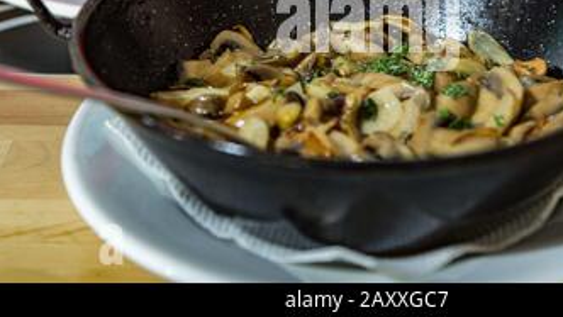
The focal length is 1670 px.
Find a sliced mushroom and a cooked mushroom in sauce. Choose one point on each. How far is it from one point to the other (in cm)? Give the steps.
Sliced mushroom: pixel (462, 141), depth ≈ 57.3 cm
Cooked mushroom in sauce: pixel (373, 94), depth ≈ 61.1 cm
Offset across the image ≈ 3.4 cm
Depth offset = 61.1 - 57.3 = 3.8 cm
Straight-line distance = √(offset across the image² + depth offset²) = √(3.4² + 3.8²) = 5.1 cm
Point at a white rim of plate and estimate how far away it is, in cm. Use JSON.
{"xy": [189, 273], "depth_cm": 54.9}
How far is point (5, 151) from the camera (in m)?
0.664
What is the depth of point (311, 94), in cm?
61.3
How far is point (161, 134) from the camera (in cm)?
53.0
